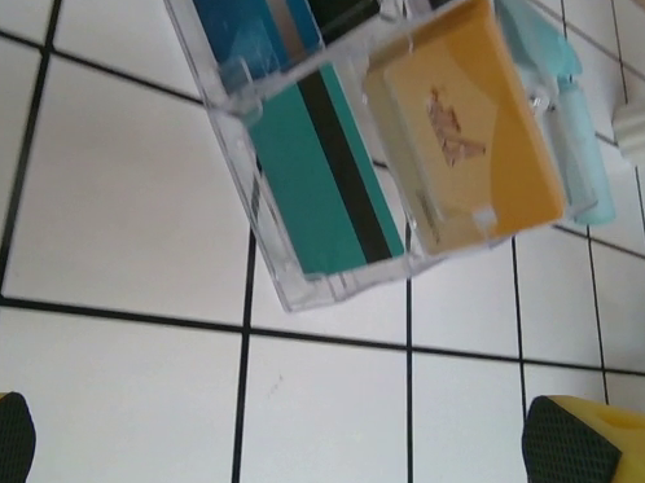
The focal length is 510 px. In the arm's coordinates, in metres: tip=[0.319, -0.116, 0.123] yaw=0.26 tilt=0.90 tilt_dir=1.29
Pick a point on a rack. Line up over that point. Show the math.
Rack: at (351, 112)
Going straight down, the gripper lands at: (103, 396)
Error right in the image ≈ 0.074 m
Error up in the image ≈ 0.111 m
Image right, in the arm's axes = (cos(yaw), sin(yaw)) = (cos(0.26), sin(0.26)) = (0.966, 0.257)
Image up, in the arm's axes = (-sin(yaw), cos(yaw)) = (-0.257, 0.966)
Move = error right × image right + error up × image up = 0.074 × (0.966, 0.257) + 0.111 × (-0.257, 0.966) = (0.043, 0.126) m
Goal = tip + move = (0.319, -0.116) + (0.043, 0.126) = (0.362, 0.010) m
Length of the move = √(0.043² + 0.126²) = 0.133 m
Lined up to begin with (within 0.02 m)? 0.133 ≥ 0.02, so no
